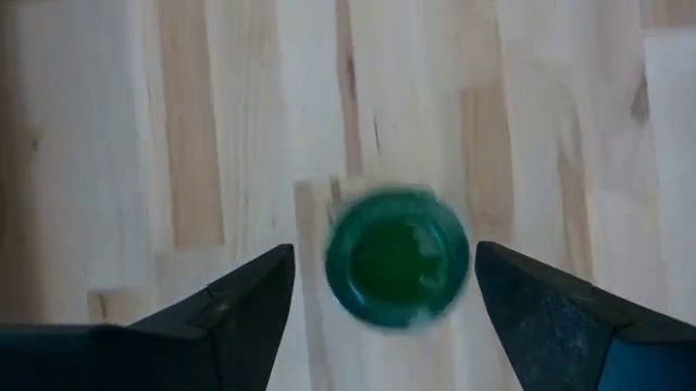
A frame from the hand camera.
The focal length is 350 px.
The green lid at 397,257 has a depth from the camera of 0.103 meters.
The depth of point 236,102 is 0.210 meters.
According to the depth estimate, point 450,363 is 0.211 meters from the camera.
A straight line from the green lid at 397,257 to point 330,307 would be 0.120 meters long.
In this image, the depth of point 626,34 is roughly 0.212 meters.
